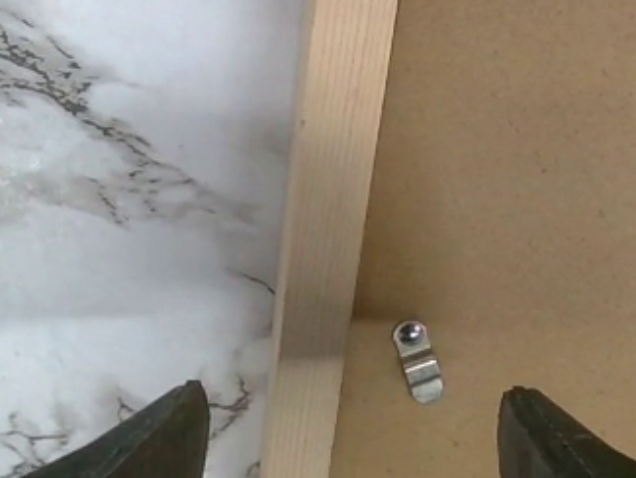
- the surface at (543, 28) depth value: 15.3 centimetres
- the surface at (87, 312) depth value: 17.4 centimetres
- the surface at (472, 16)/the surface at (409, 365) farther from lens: the surface at (409, 365)
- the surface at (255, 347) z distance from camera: 18.1 centimetres
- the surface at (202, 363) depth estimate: 18.1 centimetres
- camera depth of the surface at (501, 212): 16.9 centimetres
